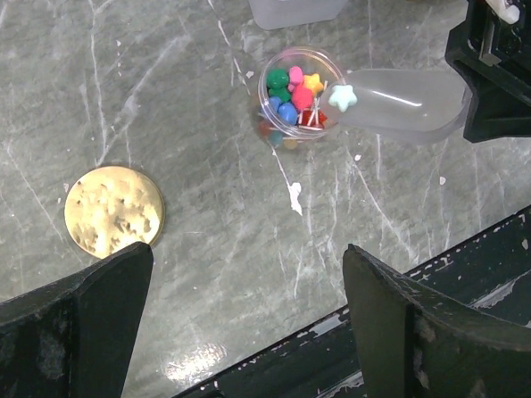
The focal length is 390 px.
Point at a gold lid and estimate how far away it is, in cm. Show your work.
Pixel: (113, 202)
Endpoints: (66, 223), (161, 194)
Apparent size = √((161 - 66)² + (223 - 194)²) = 99 px
Real size ≈ 8.3 cm
Distance = focal length · real size / apparent size = 390 · 8.3 / 99 = 32.7 cm
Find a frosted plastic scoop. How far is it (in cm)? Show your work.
Pixel: (413, 102)
Endpoints: (393, 138), (396, 70)
Apparent size = √((396 - 393)² + (138 - 70)²) = 68 px
Real size ≈ 5.6 cm
Distance = focal length · real size / apparent size = 390 · 5.6 / 68 = 32.1 cm
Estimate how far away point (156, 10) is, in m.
0.38
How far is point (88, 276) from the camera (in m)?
0.10
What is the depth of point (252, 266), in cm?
37.4
